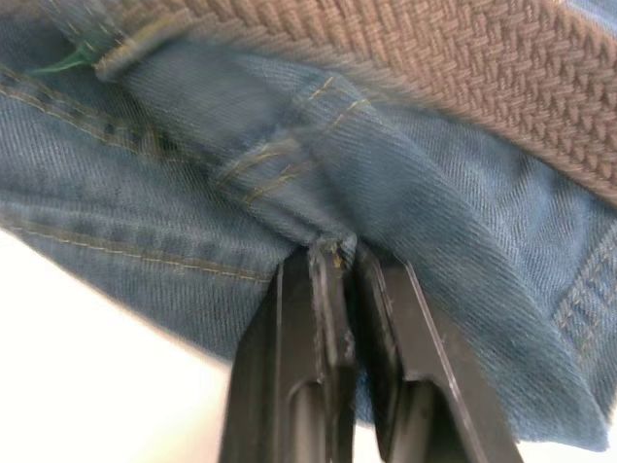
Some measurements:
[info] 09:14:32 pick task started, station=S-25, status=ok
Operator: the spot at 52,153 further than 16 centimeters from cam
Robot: No.
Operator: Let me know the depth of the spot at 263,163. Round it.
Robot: 9 centimeters.
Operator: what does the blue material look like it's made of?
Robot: denim
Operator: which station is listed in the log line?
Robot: the station listed is S-25.
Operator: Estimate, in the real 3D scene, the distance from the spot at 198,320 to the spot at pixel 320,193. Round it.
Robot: 4 centimeters.
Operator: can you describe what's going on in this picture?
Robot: two dark gripper fingers are closed around a fold of blue fabric with yellowish stitching. the fabric is bunched up over a pale, bright surface, and parts of the shot are blurry.
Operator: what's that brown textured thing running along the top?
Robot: it's a woven band that looks like a belt or strap.
